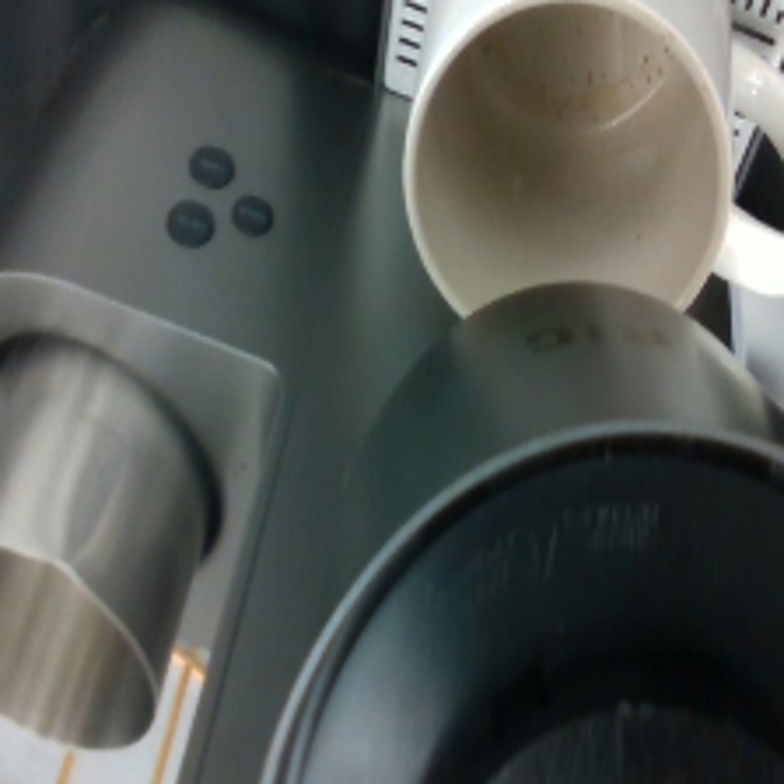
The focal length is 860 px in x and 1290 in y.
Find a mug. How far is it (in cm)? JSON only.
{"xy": [547, 141], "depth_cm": 33.2}
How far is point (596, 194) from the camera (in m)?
0.315
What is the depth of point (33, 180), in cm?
31.0
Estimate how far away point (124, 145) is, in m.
0.320
